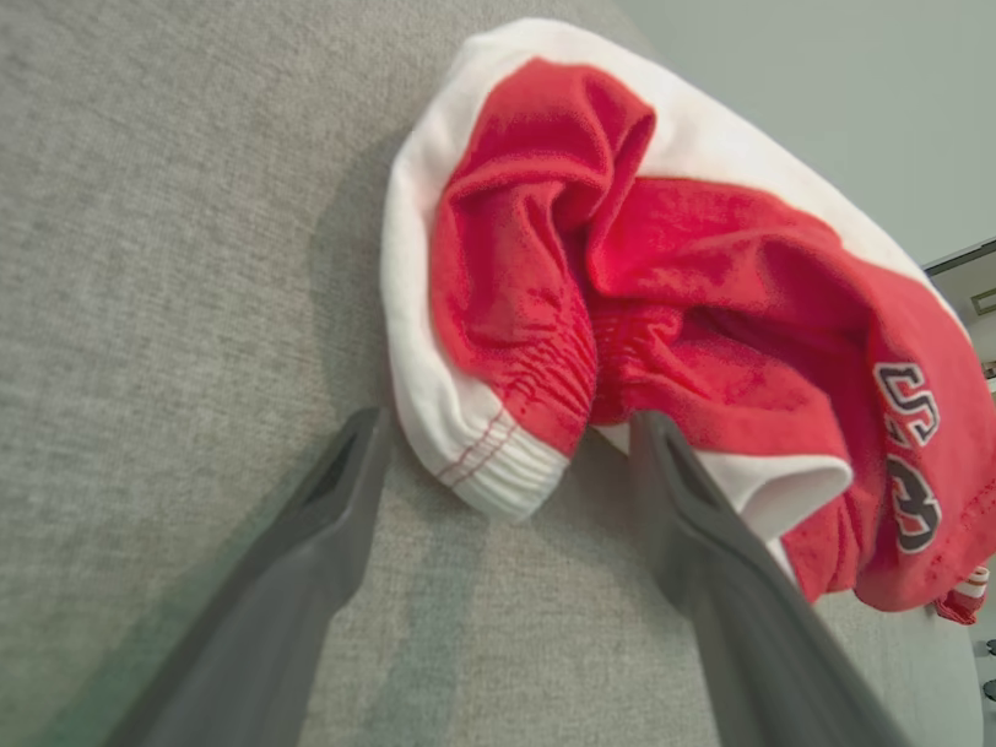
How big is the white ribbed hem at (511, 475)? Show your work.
Real size ≈ 1.5 cm
Endpoints: (479, 446), (540, 502)
Apparent size = √((540 - 479)² + (502 - 446)²) = 83 px
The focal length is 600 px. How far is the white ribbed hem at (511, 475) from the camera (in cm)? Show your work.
Depth = focal length · real size / apparent size = 600 · 1.5 / 83 = 10.8 cm
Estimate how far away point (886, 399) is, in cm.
12.7
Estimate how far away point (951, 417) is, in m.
0.135
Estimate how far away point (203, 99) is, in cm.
10.7
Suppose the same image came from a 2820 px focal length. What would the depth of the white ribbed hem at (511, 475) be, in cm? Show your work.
Depth = focal length · real size / apparent size = 2820 · 1.5 / 83 = 51.0 cm
